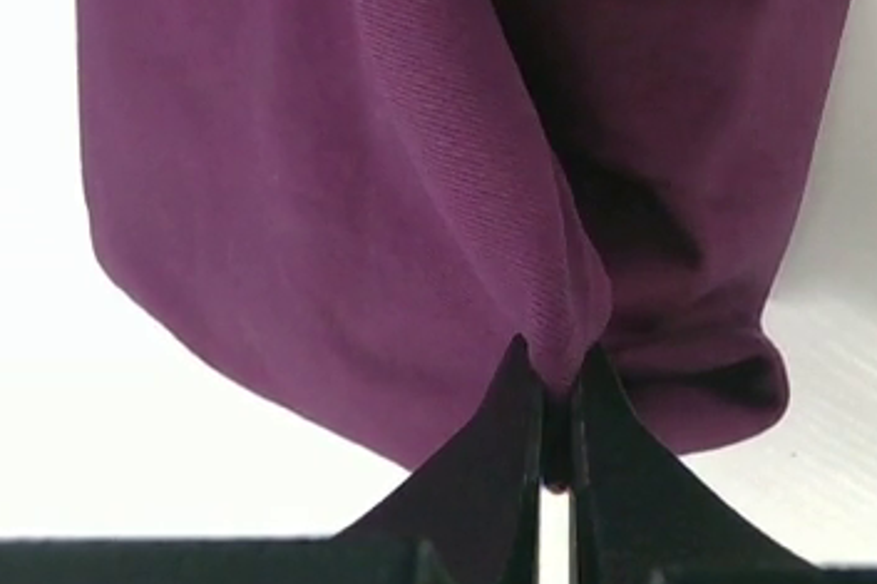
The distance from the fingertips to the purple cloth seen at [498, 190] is 33 mm.
